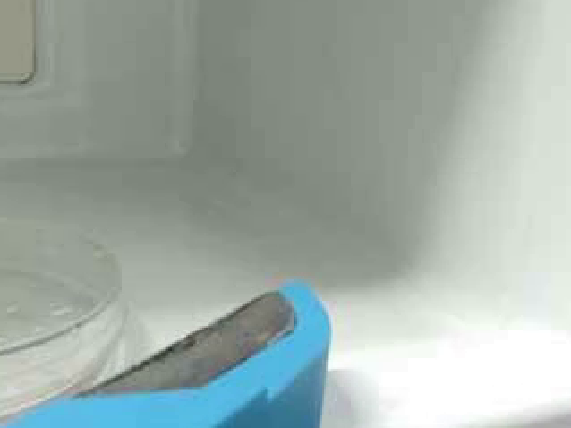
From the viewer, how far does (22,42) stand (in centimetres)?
35.3

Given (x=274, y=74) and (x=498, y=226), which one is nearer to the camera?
(x=498, y=226)

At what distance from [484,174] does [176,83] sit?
201 millimetres

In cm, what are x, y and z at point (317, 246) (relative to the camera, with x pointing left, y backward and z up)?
(-1.1, -27.9, -1.1)

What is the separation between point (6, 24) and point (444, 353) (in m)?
0.245

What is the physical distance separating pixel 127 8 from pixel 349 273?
188mm

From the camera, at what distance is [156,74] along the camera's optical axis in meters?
0.388

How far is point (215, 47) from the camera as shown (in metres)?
0.374

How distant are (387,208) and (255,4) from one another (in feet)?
0.392

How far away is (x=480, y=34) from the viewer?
231 mm

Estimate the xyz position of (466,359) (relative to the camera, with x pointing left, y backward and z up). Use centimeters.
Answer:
(-4.4, -20.5, -3.5)

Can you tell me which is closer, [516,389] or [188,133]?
[516,389]

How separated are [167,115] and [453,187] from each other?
0.624 feet

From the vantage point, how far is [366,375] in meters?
0.194

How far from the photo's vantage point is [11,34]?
35.0 cm

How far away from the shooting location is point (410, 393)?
0.620 feet

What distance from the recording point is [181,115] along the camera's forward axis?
1.311 ft

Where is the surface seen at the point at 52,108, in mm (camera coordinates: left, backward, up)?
(109, -368, 50)

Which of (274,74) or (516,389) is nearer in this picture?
(516,389)

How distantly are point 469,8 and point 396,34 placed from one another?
0.111 feet

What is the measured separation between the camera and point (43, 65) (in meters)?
0.361
